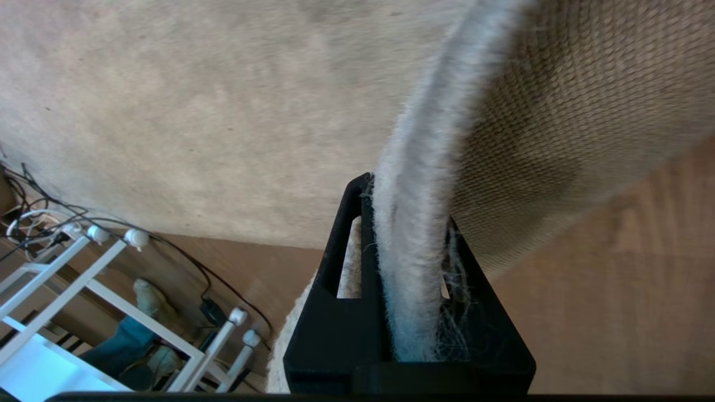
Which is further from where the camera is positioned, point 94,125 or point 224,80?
point 94,125

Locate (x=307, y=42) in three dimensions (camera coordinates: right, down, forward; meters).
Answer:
(-0.044, -0.138, 0.305)

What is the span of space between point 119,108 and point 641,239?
621mm

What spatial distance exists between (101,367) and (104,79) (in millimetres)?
1074

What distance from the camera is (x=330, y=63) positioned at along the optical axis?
0.310 meters

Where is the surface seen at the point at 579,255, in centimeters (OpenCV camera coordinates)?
(20.1, 4.6, 33.1)

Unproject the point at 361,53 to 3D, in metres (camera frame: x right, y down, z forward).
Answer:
(0.001, -0.123, 0.292)

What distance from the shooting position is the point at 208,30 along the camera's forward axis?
337mm

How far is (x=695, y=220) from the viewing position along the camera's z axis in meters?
0.266

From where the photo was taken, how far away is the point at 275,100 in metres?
0.367

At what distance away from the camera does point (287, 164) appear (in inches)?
17.16

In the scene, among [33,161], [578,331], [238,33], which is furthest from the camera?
[33,161]

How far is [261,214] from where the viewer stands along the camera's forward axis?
54.5 cm

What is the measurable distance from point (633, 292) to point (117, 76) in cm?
62.0

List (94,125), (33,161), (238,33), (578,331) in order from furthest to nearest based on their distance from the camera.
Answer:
(33,161)
(94,125)
(578,331)
(238,33)

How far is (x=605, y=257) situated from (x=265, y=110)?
357 mm

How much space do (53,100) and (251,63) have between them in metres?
0.433

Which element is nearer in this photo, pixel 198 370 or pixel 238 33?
pixel 238 33

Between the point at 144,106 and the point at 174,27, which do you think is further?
the point at 144,106

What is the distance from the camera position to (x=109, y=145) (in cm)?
59.2

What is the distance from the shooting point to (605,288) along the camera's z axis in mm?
346

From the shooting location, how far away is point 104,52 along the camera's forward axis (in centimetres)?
42.4

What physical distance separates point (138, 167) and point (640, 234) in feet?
2.252
